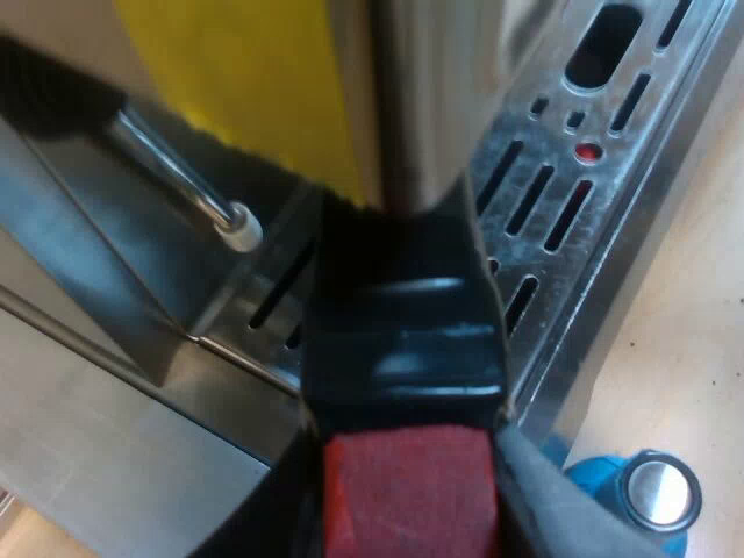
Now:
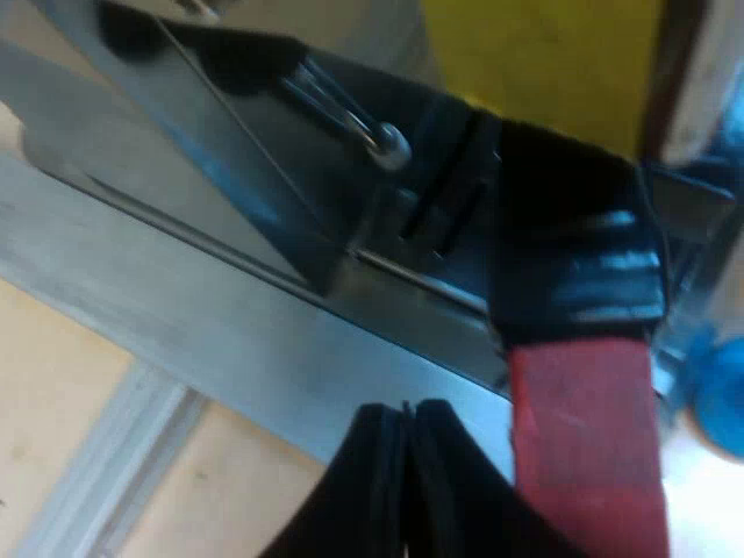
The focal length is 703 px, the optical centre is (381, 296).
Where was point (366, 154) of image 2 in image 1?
[214, 231]
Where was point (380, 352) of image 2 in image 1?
[217, 450]
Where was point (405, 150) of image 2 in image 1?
[254, 230]
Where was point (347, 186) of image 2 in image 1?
[192, 266]
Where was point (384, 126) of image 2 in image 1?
[233, 204]
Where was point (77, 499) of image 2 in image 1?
out of view
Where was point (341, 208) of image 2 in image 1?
[185, 289]
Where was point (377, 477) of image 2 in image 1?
on the gripper
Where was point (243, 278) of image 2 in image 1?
[72, 361]
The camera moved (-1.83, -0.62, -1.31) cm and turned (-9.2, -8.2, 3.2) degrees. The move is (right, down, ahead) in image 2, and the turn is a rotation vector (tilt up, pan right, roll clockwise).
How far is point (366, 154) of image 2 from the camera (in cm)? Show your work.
In image 1: (214, 231)
Lens distortion: small
Without the rotation = (214, 231) rotated by (9.2, 8.2, -3.2) degrees = (308, 124)
Disparity in x = 308 - 366 = -58 px
Pixels from centre = 308 - 381 = -73 px
Depth = (focal length * move right - pixels from centre * move ahead) / disparity = (703 * (-1.83) - (-73) * (-1.31)) / (-58) = (-1286.49 - 95.63) / (-58) = -1382.12 / (-58) = 23.8 cm
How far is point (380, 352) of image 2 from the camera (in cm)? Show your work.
In image 1: (217, 450)
Lens distortion: small
Without the rotation = (217, 450) rotated by (9.2, 8.2, -3.2) degrees = (328, 338)
Disparity in x = 328 - 380 = -52 px
Pixels from centre = 328 - 381 = -53 px
Depth = (focal length * move right - pixels from centre * move ahead) / disparity = (703 * (-1.83) - (-53) * (-1.31)) / (-52) = (-1286.49 - 69.43) / (-52) = -1355.92 / (-52) = 26.1 cm
